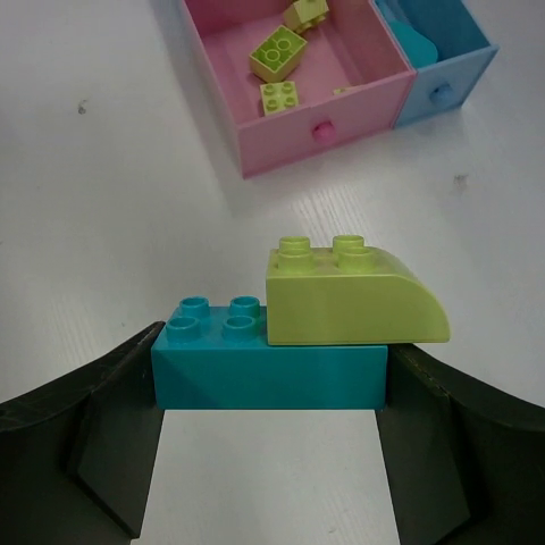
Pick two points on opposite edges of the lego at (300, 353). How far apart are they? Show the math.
Actual span ≈ 6.4 cm
Edge pixels: (151, 353), (386, 353)
Span in the image = 386 − 151 = 235 px
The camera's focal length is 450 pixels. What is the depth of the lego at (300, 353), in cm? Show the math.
Distance from the camera = focal length × actual span / span in the image = 450 × 6.4 / 235 = 12.3 cm
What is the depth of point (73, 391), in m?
0.09
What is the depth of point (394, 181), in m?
0.40
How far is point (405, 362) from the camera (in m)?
0.11
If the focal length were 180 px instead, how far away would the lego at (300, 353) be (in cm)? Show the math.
Distance from the camera = focal length × actual span / span in the image = 180 × 6.4 / 235 = 4.9 cm
